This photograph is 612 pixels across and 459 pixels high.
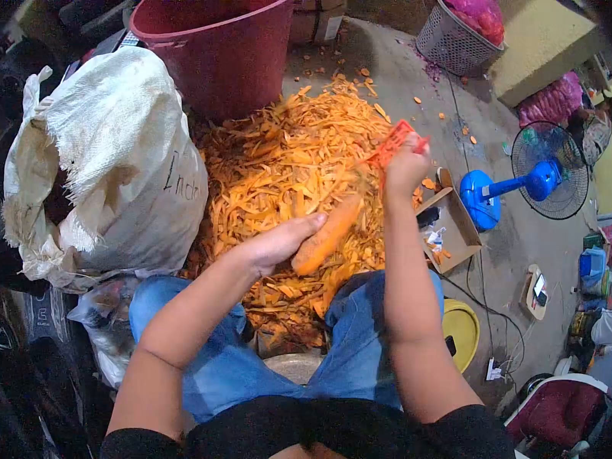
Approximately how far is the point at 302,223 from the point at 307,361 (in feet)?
1.25

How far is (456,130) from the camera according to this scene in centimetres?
96.4

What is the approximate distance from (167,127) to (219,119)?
0.52 meters

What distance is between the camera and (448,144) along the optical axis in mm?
947

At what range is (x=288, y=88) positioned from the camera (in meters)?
0.86

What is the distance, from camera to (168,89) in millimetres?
268

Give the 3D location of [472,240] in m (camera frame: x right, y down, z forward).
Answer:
(0.652, 0.040, 0.751)

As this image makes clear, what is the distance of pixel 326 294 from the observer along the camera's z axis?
0.68 m

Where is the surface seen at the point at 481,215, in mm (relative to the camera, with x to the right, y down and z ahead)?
(810, -69, 863)

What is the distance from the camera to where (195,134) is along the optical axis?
78.0cm

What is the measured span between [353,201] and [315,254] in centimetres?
8.2

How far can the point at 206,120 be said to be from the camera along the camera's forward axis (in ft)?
2.46

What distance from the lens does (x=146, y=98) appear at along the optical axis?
22.8 centimetres

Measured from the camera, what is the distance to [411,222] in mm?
304

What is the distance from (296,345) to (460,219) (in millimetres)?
776

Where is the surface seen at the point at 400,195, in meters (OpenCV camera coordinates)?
(0.129, -0.046, 0.301)

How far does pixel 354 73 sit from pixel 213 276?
107.4cm

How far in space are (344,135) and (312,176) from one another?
189mm
